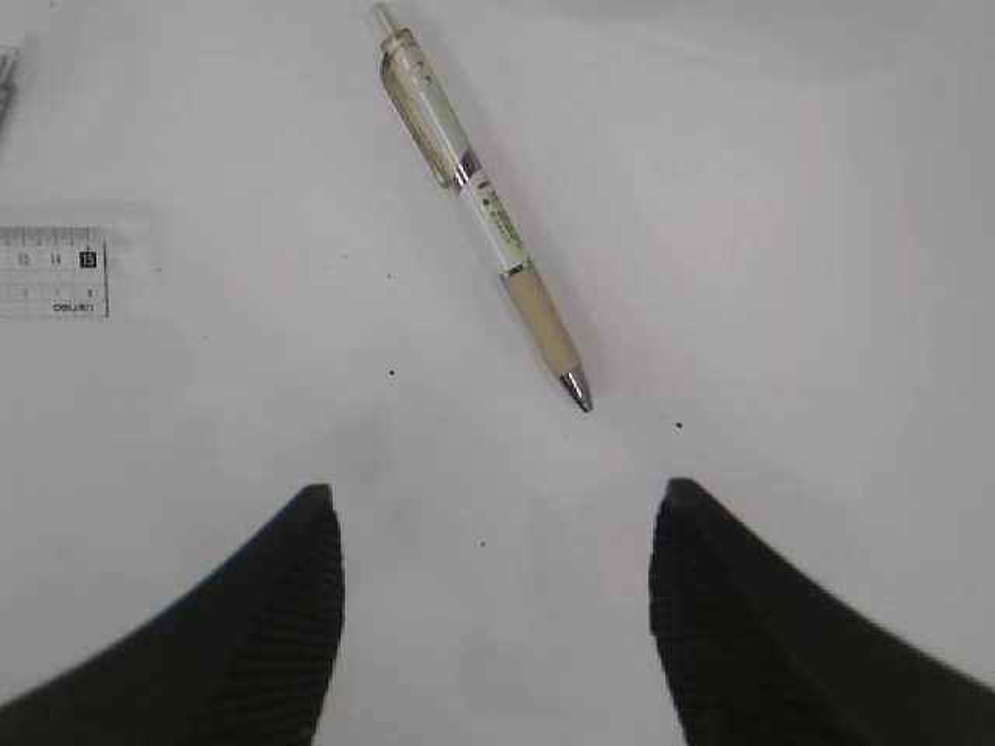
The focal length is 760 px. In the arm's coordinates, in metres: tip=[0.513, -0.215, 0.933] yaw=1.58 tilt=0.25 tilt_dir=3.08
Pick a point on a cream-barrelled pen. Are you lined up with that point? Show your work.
Cream-barrelled pen: pixel (484, 223)
Spot straight below the gripper: (478, 346)
Gap right in the picture ≈ 0.002 m
Gap up in the picture ≈ 0.042 m
Picture right, in the arm's axes = (cos(yaw), sin(yaw)) = (cos(1.58), sin(1.58)) = (-0.009, 1.000)
Picture up, in the arm's axes = (-sin(yaw), cos(yaw)) = (-1.000, -0.009)
Move = gap right × picture right + gap up × picture up = 0.002 × (-0.009, 1.000) + 0.042 × (-1.000, -0.009) = (-0.042, 0.002) m
New position = tip + move = (0.513, -0.215) + (-0.042, 0.002) = (0.471, -0.213) m
Length of the move = √((-0.042)² + 0.002²) = 0.042 m
Lined up (within 0.02 m)? 0.042 ≥ 0.02, so no
